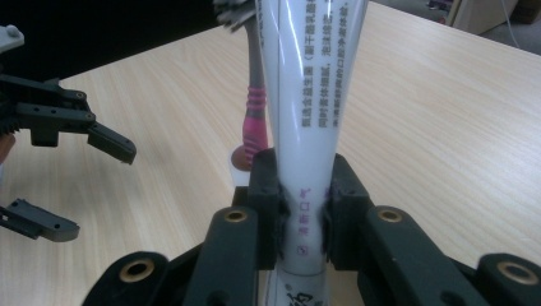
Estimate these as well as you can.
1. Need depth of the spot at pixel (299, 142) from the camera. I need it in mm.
75 mm.
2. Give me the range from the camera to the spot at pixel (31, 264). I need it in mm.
217 mm.
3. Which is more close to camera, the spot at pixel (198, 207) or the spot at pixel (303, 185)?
The spot at pixel (303, 185).
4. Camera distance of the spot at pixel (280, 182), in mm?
81 mm.
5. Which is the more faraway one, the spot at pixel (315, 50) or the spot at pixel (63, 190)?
The spot at pixel (63, 190).
